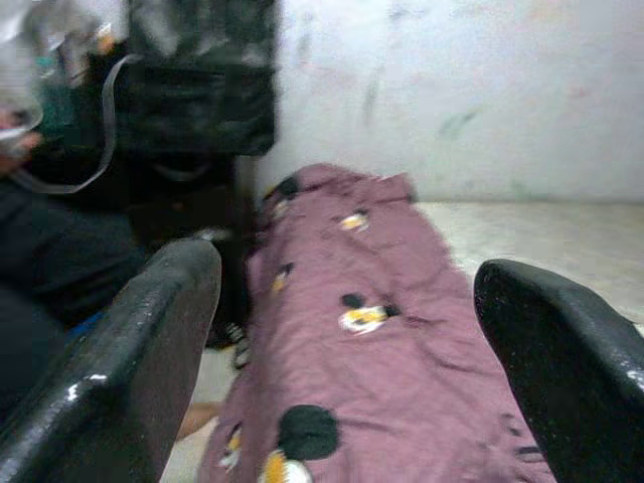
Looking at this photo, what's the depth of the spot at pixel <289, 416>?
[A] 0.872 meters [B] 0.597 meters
[B] 0.597 meters
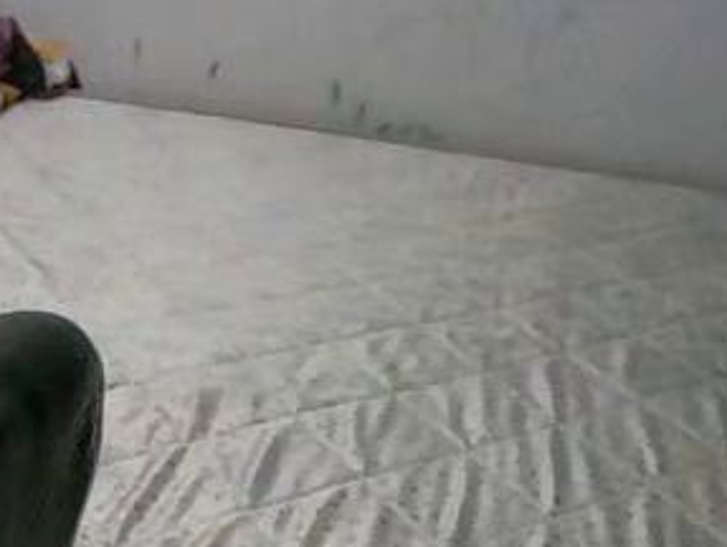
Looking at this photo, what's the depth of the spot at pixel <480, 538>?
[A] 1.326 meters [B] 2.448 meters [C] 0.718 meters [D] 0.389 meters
[C] 0.718 meters
